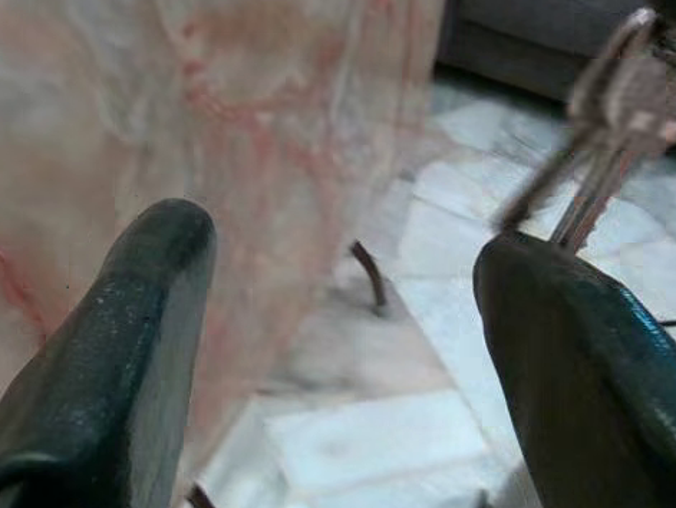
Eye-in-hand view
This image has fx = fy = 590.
(1) How far does the point at (653, 2) lie from the point of view of this shot? Roughly is fine.
Solution: The camera is 0.09 m from the point at (653, 2).
(2) The point at (442, 375): how much farther than the point at (207, 121)? Roughly is fine.
Solution: The point at (442, 375) is farther by 0.61 m.
(3) Give me the direct distance from the point at (442, 375) to the point at (207, 121). Roughly is fine.
Solution: ~0.72 m
(4) Give me the range from the camera to the point at (160, 283). Roughly is fine.
Solution: The depth is 0.07 m.
(5) Between the point at (160, 65) and the point at (134, 360), which is at greater depth?
Solution: I'd go with the point at (160, 65).
(6) What's the distance between the point at (653, 2) and the point at (160, 65)? Roughly is fine.
Solution: 0.27 m or so.
